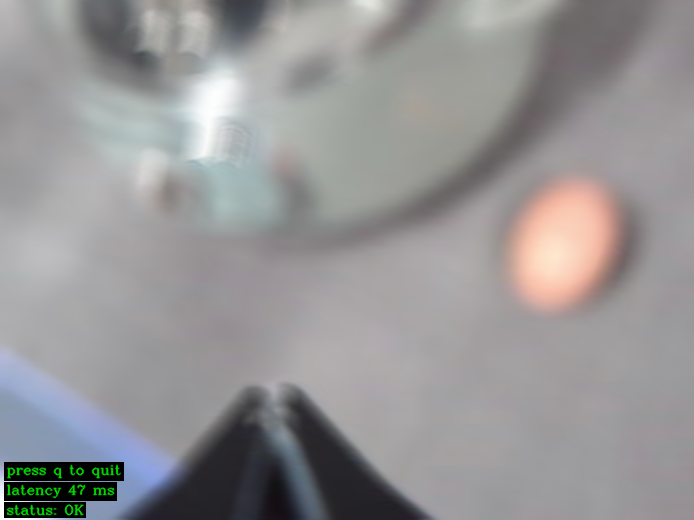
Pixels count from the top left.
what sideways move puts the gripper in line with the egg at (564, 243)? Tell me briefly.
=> I'd say 0.128 metres to the right.
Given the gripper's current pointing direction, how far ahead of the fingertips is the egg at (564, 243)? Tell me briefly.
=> 0.211 metres or so.
